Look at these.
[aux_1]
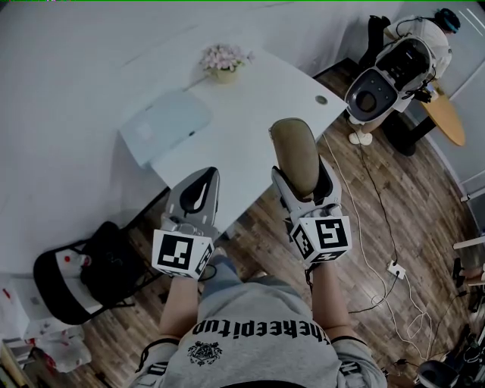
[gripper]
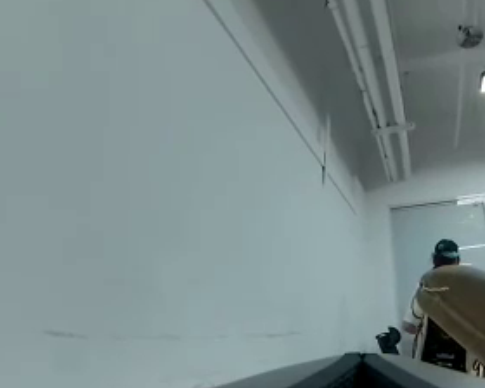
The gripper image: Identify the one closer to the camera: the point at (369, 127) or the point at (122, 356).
The point at (122, 356).
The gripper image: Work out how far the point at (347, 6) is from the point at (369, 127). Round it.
1.9 metres.
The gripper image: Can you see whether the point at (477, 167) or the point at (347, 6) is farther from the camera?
The point at (477, 167).
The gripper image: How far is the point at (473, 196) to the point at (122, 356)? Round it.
2.8 metres.
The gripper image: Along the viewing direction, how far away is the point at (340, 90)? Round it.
2.4 metres.
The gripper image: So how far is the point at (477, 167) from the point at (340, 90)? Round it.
1.6 metres.
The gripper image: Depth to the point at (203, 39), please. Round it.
0.9 metres.
